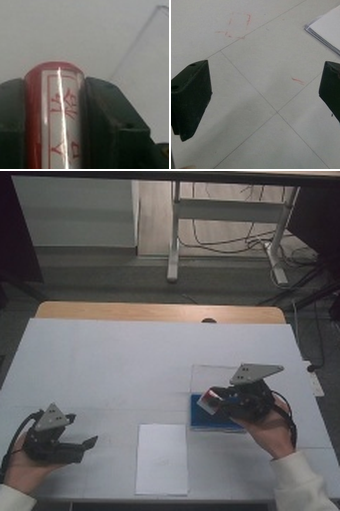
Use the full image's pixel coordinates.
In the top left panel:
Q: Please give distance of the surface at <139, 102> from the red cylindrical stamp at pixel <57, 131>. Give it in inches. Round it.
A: Roughly 7 inches.
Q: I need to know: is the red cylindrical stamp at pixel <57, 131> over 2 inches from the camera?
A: Yes.
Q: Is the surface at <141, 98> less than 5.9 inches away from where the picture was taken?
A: No.
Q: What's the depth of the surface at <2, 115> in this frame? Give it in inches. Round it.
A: Roughly 3 inches.
